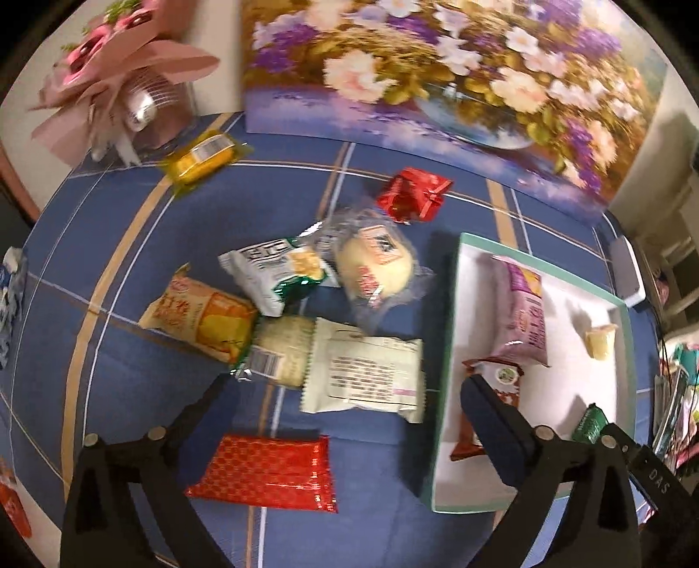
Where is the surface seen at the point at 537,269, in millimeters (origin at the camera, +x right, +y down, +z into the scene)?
(201, -32, 232)

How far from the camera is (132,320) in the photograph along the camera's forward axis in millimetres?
194

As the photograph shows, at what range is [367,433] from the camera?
0.18 m

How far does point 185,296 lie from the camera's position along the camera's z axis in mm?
170

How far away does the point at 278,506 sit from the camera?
0.14 meters

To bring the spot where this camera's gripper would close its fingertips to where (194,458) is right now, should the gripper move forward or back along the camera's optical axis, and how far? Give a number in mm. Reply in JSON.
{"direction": "back", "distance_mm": 67}

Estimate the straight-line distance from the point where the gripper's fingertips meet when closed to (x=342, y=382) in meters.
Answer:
0.04

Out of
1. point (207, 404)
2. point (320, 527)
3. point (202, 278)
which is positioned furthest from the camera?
point (202, 278)

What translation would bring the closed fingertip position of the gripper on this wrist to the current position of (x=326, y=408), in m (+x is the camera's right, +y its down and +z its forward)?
(-0.014, 0.036, 0.032)

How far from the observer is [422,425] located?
18.3 cm

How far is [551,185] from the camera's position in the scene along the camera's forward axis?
0.29m

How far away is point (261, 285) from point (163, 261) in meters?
0.14

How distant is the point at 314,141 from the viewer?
31.2cm

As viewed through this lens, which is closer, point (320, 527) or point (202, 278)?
point (320, 527)

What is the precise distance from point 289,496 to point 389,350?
4.91 inches

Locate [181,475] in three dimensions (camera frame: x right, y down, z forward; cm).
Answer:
(-4.8, 5.1, 5.4)

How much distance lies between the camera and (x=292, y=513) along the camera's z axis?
0.482ft

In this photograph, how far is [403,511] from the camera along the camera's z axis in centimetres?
15.2

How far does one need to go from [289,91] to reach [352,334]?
31.3cm

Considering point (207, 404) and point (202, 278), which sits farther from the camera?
point (202, 278)

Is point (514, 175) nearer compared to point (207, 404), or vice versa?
point (207, 404)

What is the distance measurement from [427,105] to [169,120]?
14.47 inches

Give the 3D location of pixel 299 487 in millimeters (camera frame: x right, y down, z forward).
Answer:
(-33, 125, 145)

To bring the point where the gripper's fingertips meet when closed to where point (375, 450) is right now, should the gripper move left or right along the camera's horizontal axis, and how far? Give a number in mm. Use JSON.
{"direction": "right", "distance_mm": 20}

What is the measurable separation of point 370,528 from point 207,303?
207 mm

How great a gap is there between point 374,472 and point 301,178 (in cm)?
29.4

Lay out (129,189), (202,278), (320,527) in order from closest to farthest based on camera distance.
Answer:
1. (320,527)
2. (202,278)
3. (129,189)
